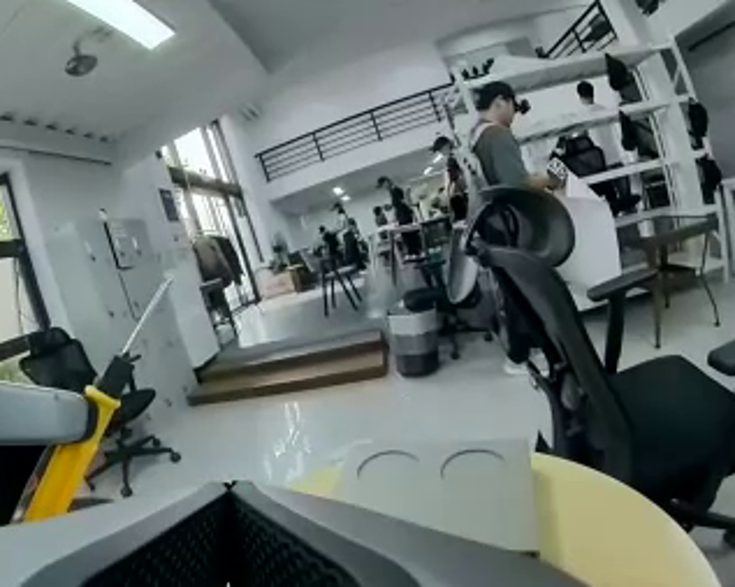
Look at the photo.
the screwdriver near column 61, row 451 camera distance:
0.11 meters
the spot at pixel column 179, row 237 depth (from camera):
3.93 meters
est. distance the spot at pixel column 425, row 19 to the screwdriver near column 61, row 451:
3.86 meters
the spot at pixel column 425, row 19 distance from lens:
2.91 meters
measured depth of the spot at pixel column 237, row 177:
4.85 meters
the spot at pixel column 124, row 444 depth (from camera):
1.78 meters
